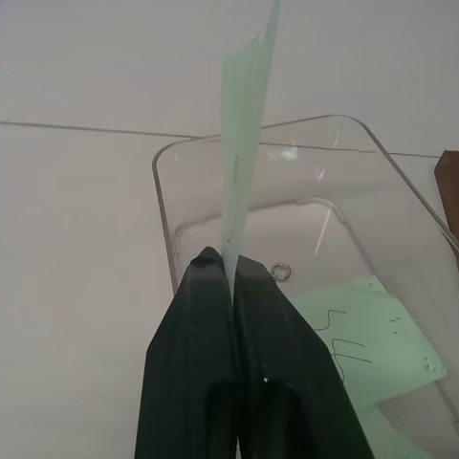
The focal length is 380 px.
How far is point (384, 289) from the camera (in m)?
0.180
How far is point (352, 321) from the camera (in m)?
0.169
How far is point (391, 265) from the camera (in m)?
0.194
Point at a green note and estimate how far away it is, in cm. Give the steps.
Location: (384, 358)
Edges: (339, 285), (403, 393)
Apparent size = √((403 - 339)² + (393 - 285)²) = 126 px
Physical size ≈ 5.3 cm
Distance = focal length × physical size / apparent size = 380 × 5.3 / 126 = 16.0 cm
